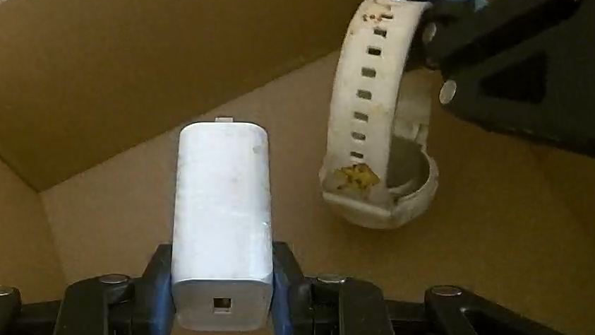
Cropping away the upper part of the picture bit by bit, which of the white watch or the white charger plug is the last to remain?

The white charger plug.

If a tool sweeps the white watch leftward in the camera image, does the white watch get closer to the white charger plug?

Yes.

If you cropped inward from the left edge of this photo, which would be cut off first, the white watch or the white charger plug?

The white charger plug.

